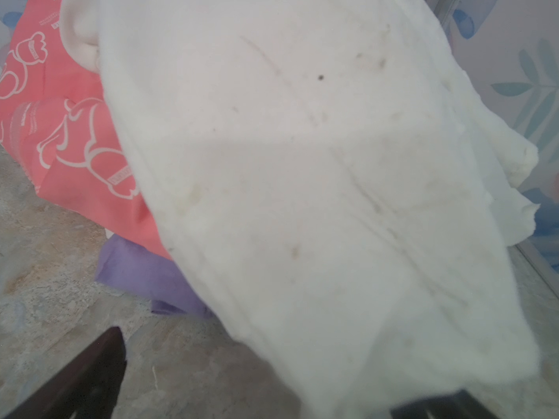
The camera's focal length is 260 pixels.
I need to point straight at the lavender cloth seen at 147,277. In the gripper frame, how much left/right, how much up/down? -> The gripper should go 2.5 inches to the left and 1.2 inches down.
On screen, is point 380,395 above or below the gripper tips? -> Point 380,395 appears below the gripper tips in the image.
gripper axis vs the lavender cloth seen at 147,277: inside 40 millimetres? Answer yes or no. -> No
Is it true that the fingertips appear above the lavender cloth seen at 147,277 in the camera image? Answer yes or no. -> No.
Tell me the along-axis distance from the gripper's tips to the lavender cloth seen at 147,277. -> Still 2.5 inches.
